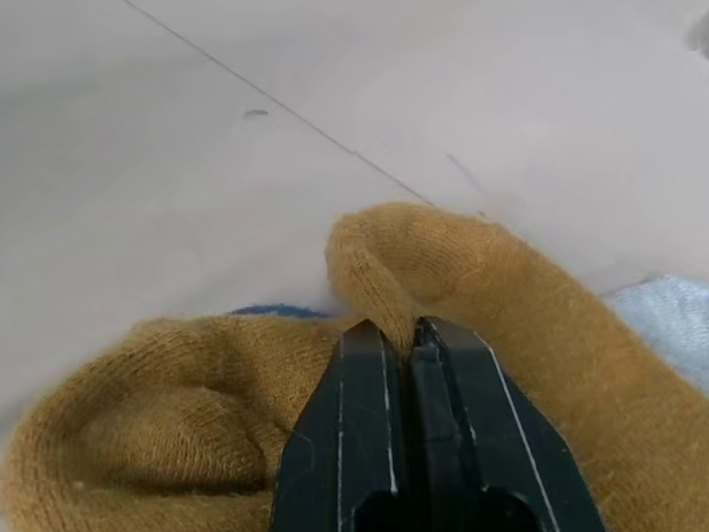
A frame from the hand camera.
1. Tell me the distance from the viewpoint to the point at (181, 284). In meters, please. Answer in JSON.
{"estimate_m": 0.148}
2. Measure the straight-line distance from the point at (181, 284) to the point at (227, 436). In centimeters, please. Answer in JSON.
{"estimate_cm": 7.1}
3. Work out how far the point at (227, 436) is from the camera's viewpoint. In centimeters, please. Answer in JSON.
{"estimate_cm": 8.7}
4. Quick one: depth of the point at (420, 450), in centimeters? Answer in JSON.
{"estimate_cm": 6.4}
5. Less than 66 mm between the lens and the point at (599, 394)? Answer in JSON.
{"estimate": false}
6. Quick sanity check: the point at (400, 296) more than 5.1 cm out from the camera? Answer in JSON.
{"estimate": true}
